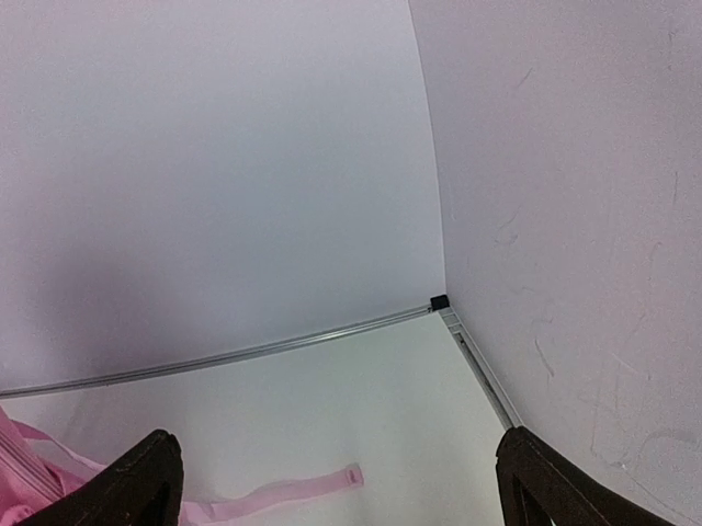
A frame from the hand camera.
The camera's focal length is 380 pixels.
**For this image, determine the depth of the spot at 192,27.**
41.8 cm

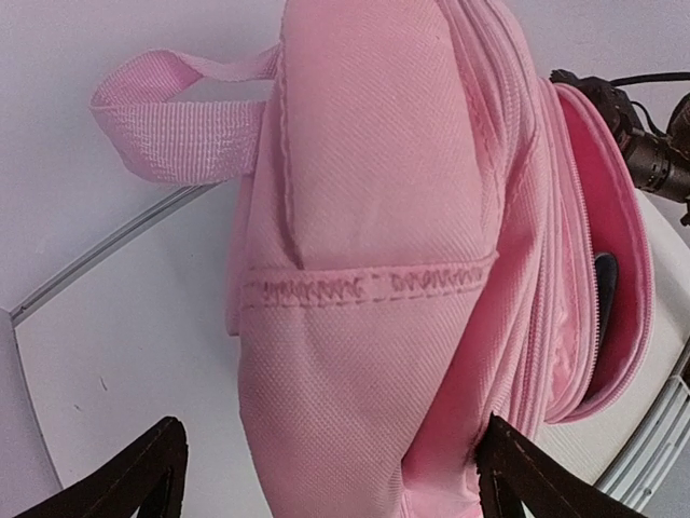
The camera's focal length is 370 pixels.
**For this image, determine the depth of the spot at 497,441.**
8.2 cm

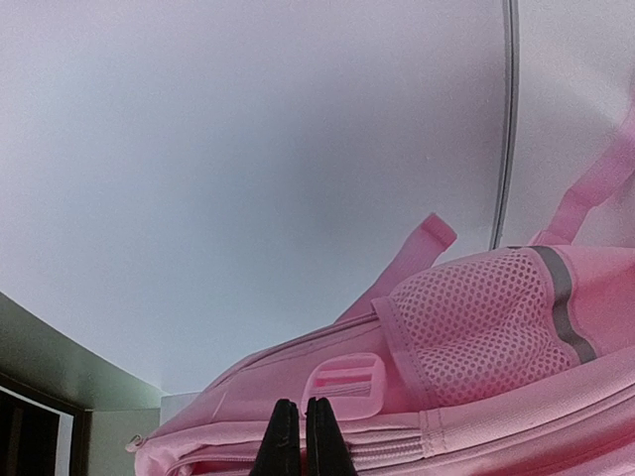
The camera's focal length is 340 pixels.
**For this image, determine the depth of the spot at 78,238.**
42.8 cm

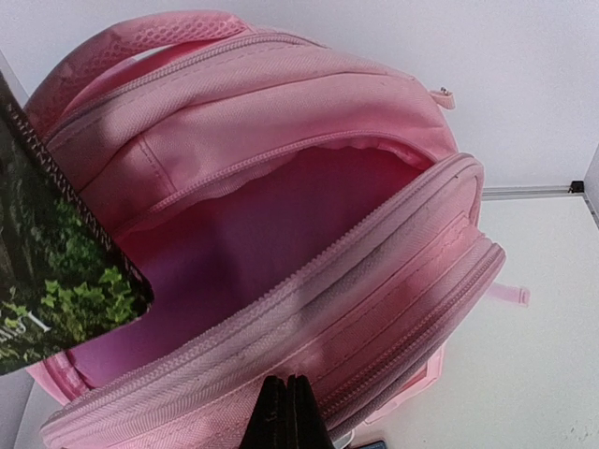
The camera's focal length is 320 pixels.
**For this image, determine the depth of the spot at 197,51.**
10.9 cm

